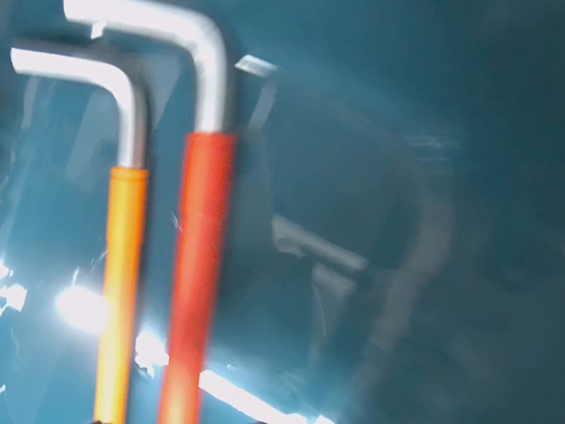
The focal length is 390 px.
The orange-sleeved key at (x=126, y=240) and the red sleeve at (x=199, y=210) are 27 mm apart.
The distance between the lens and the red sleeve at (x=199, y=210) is 113 mm.
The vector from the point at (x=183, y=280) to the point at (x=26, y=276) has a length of 63 mm.
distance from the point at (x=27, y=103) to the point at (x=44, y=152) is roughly 17 mm
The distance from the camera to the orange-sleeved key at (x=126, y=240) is 117 mm.
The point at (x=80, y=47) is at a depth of 107 mm.
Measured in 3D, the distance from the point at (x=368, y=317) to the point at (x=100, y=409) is 98 mm.
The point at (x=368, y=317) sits 139 mm from the camera.
